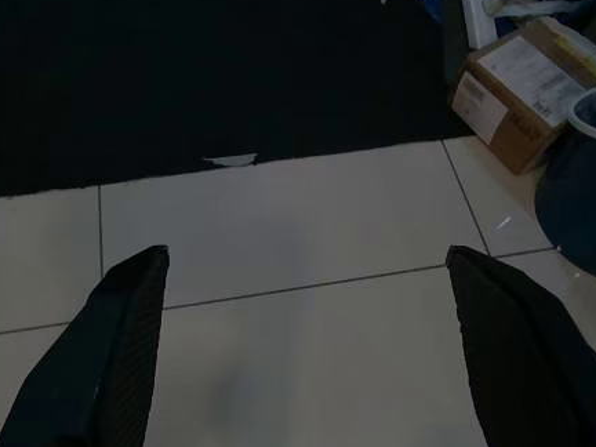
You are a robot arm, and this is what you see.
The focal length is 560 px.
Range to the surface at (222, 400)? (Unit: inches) 28.4
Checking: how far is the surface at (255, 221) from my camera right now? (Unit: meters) 0.844
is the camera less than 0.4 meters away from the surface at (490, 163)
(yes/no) No.
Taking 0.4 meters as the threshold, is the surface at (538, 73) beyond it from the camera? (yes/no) Yes.
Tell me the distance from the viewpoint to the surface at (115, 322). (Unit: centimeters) 8.0
